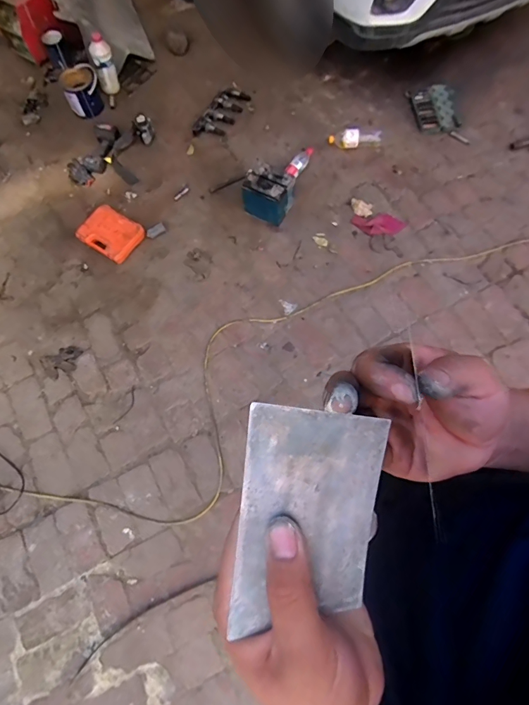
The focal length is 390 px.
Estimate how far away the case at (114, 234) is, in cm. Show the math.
Opposite edges: (87, 218), (135, 248)
Physical size ≈ 24.3 cm
Apparent size = √((135 − 87)² + (248 − 218)²) = 57 px
Distance from the camera = focal length × physical size ÷ apparent size = 390 × 24.3 ÷ 57 = 166.3 cm
